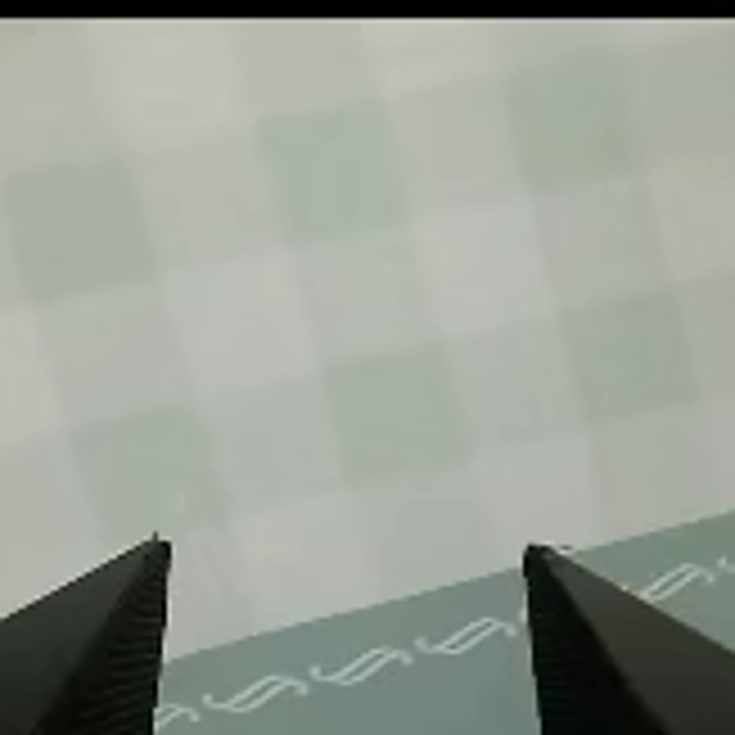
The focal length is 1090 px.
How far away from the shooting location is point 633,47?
1.120 feet

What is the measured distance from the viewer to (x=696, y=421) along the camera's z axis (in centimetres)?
34.8

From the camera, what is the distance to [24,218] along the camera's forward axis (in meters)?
0.317

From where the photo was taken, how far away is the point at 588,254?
1.121 feet

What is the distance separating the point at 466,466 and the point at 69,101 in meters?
0.161

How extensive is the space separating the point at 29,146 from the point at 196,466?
105 millimetres

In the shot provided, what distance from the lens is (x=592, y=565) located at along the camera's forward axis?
0.344 meters

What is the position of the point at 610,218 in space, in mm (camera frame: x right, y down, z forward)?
(76, -47, 342)

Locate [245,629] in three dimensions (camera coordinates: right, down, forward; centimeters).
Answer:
(-3.8, 8.1, 33.1)

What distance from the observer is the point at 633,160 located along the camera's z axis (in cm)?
34.2

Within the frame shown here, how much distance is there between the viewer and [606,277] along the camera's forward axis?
343mm

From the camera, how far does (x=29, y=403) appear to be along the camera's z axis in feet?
1.046

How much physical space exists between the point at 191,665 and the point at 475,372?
12.6cm

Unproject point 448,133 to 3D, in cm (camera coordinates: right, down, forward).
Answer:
(2.5, -7.1, 33.4)

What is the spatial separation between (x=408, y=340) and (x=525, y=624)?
0.322ft

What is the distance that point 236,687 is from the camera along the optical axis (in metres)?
0.332

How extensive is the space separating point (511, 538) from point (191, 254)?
0.435 ft

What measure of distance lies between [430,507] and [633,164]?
12.5cm
